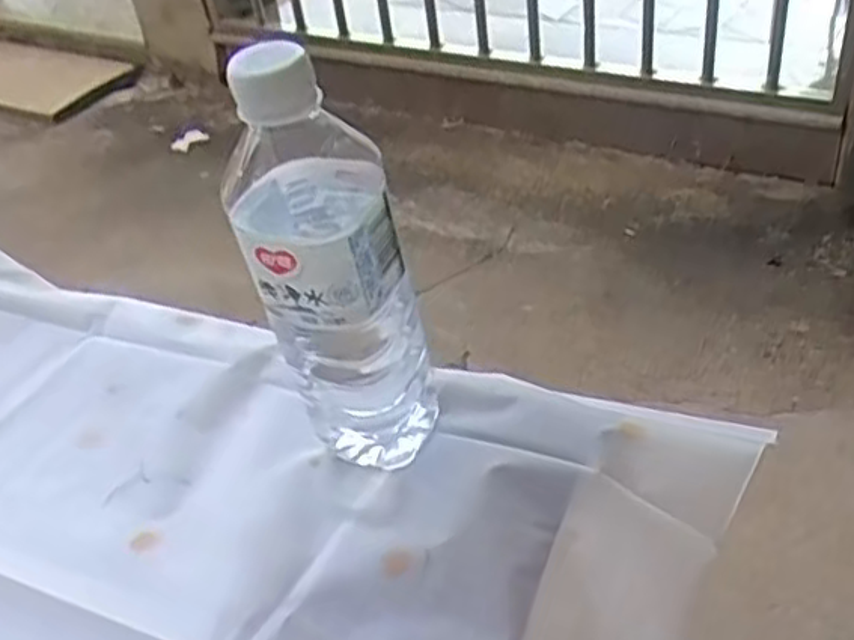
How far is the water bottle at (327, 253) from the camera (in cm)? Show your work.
Opposite edges: (273, 38), (381, 470)
Actual size ≈ 20.6 cm
Size in pixels = √((381 - 273)² + (470 - 38)²) = 445 px
Focal length ≈ 900 px
Distance = focal length · actual size / size in pixels = 900 · 20.6 / 445 = 41.7 cm
